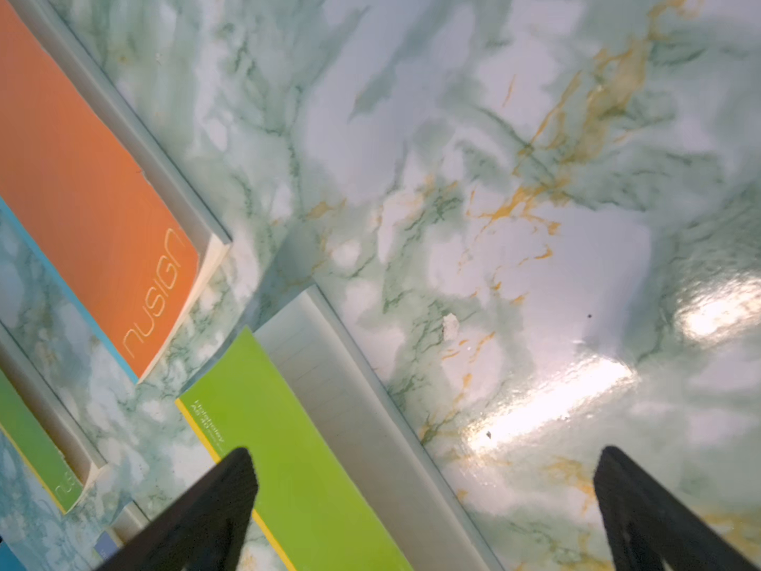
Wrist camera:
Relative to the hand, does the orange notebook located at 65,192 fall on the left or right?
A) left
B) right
A

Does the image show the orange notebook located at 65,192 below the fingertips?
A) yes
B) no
B

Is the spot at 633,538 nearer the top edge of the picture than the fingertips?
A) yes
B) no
B

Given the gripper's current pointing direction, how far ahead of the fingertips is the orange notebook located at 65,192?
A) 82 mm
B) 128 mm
B

